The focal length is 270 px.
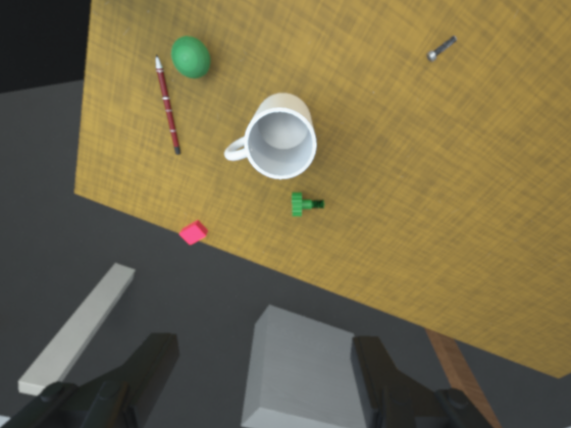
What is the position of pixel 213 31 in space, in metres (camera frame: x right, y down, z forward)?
(-0.084, -0.214, 0.320)

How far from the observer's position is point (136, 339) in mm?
2204

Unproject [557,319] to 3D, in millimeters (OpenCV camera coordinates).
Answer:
(607, 237, 578)

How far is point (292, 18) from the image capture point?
311 millimetres

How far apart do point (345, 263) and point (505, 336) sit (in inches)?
18.30

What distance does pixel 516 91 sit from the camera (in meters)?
0.342

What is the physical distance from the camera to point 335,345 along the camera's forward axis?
6.286 ft

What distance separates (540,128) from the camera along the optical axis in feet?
1.198

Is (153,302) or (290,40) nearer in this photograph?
(290,40)

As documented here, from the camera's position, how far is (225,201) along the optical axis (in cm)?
44.1

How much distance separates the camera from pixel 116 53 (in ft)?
1.101

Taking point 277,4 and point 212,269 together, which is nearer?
point 277,4

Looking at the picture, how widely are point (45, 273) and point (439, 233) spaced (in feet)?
7.686

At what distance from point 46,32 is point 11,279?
2017mm

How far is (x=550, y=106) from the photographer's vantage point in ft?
1.148

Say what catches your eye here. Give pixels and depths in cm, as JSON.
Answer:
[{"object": "block", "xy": [194, 231], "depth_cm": 45.5}, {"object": "mug", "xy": [277, 138], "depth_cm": 38.0}, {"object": "pen", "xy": [167, 106], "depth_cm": 35.8}, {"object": "bolt", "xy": [304, 204], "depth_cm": 41.0}, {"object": "ball", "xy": [191, 57], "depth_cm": 29.8}]

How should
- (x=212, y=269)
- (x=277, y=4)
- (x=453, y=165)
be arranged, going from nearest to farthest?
(x=277, y=4) → (x=453, y=165) → (x=212, y=269)

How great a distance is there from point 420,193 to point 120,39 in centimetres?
45.8
